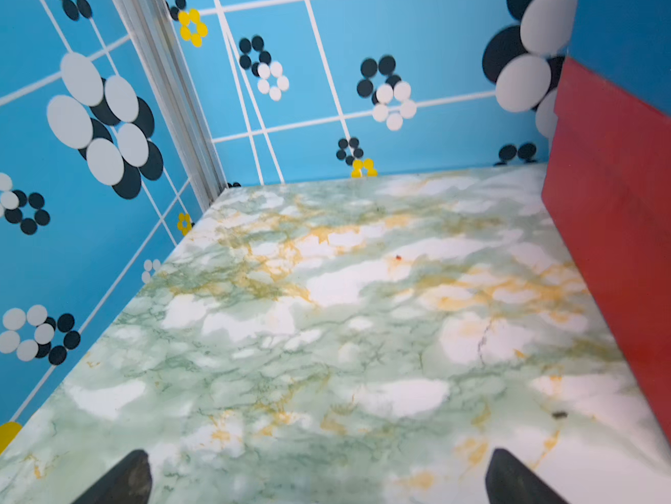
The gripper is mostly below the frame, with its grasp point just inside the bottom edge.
Q: I need the approach-axis distance from the fingertips to the red shoebox.
A: approx. 9.6 centimeters
Q: left/right distance from the fingertips to the red shoebox
A: 17.2 centimeters to the right
Q: vertical offset of the red shoebox from the tool axis in the end effector's frame?
A: 3.6 centimeters up
